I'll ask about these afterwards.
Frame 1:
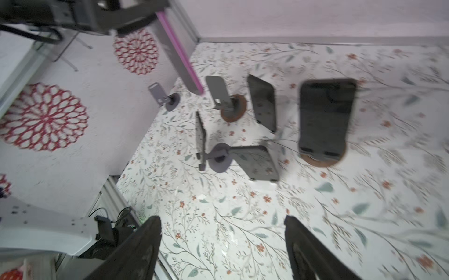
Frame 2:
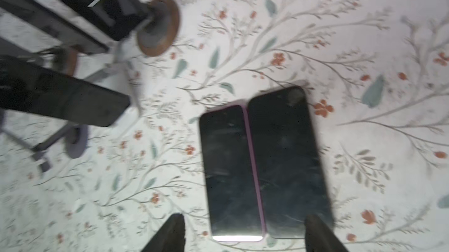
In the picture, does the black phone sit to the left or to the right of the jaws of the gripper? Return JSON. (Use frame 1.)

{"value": "right"}

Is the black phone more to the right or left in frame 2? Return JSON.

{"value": "left"}

